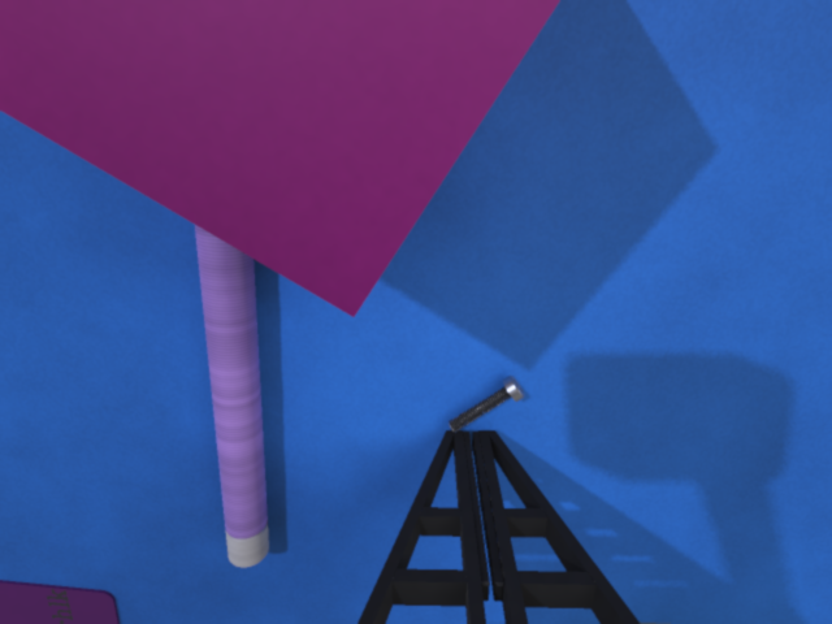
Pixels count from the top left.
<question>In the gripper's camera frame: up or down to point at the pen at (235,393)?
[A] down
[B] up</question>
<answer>B</answer>
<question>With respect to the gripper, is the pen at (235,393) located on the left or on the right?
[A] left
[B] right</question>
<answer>A</answer>
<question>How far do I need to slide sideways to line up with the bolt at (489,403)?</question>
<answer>0.4 cm right</answer>
